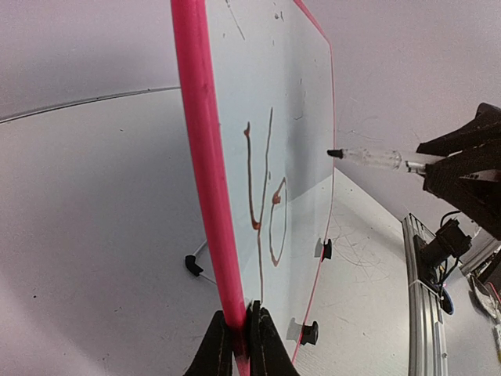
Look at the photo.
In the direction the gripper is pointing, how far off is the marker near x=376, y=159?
4.5cm
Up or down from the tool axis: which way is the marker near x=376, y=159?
up
